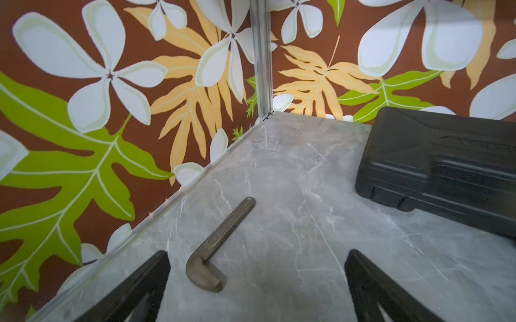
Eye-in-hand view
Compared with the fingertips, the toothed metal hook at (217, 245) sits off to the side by five centimetres to the left.
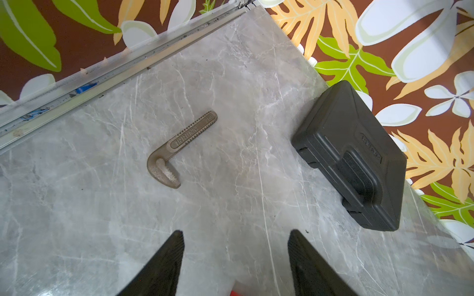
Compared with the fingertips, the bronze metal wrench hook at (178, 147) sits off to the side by eight centimetres to the left.
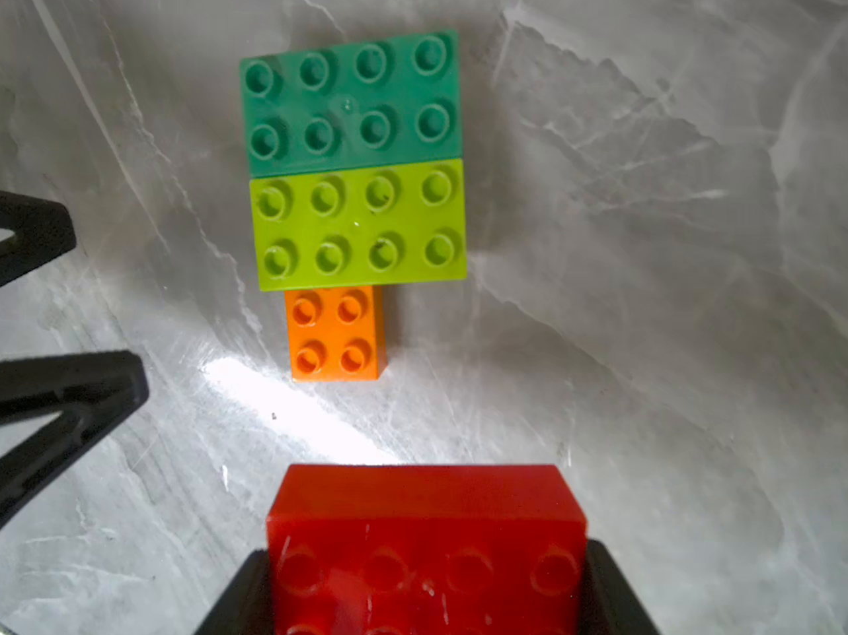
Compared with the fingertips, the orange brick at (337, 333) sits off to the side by two centimetres to the left.
